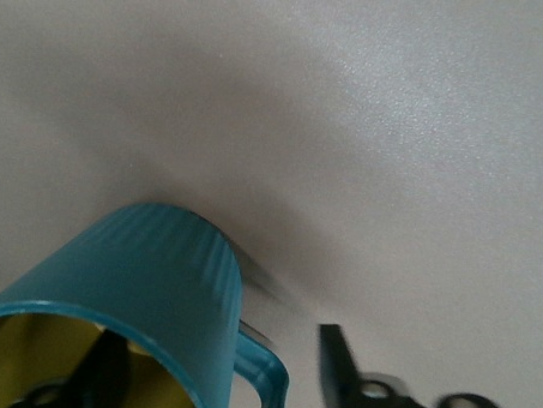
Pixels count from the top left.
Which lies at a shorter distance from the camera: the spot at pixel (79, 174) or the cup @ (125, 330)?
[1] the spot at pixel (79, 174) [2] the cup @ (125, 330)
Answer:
[2] the cup @ (125, 330)
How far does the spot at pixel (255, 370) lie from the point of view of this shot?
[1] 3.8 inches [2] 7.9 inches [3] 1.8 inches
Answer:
[2] 7.9 inches
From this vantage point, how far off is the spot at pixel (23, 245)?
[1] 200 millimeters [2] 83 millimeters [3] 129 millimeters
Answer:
[1] 200 millimeters
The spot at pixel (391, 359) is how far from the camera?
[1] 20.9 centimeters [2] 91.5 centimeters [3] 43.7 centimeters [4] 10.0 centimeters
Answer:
[1] 20.9 centimeters
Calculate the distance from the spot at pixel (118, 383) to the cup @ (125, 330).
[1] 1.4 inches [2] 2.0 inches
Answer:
[2] 2.0 inches
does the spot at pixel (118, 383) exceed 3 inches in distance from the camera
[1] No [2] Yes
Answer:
[2] Yes
